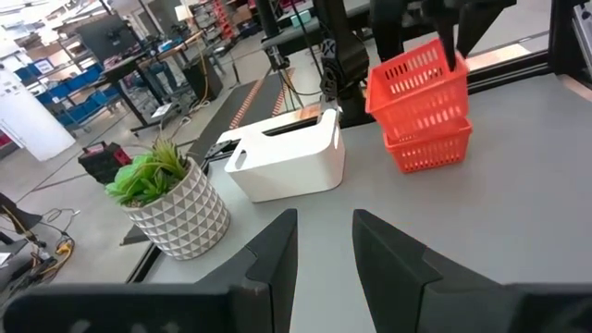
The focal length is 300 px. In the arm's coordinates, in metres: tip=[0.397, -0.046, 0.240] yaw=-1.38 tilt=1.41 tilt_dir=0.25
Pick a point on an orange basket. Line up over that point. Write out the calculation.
Orange basket: pixel (420, 153)
Going straight down, the gripper lands: below the picture
Gap right in the picture ≈ 0.121 m
Gap up in the picture ≈ 0.327 m
Picture right, in the arm's axes = (cos(yaw), sin(yaw)) = (cos(-1.38), sin(-1.38)) = (0.190, -0.982)
Picture up, in the arm's axes = (-sin(yaw), cos(yaw)) = (0.982, 0.190)
Move = gap right × picture right + gap up × picture up = 0.121 × (0.190, -0.982) + 0.327 × (0.982, 0.190) = (0.344, -0.057) m
Goal = tip + move = (0.397, -0.046) + (0.344, -0.057) = (0.741, -0.103) m
Distance to move = √(0.344² + (-0.057)²) = 0.349 m
Lined up before the move (within 0.02 m)? 0.349 ≥ 0.02, so no
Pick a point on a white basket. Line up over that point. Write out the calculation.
White basket: pixel (284, 166)
Going straight down, the gripper lands: below the picture
Gap right in the picture ≈ -0.093 m
Gap up in the picture ≈ 0.358 m
Picture right, in the arm's axes = (cos(yaw), sin(yaw)) = (cos(-1.38), sin(-1.38)) = (0.190, -0.982)
Picture up, in the arm's axes = (-sin(yaw), cos(yaw)) = (0.982, 0.190)
Move = gap right × picture right + gap up × picture up = -0.093 × (0.190, -0.982) + 0.358 × (0.982, 0.190) = (0.334, 0.159) m
Goal = tip + move = (0.397, -0.046) + (0.334, 0.159) = (0.731, 0.113) m
Distance to move = √(0.334² + 0.159²) = 0.370 m
Lined up before the move (within 0.02 m)? 0.370 ≥ 0.02, so no
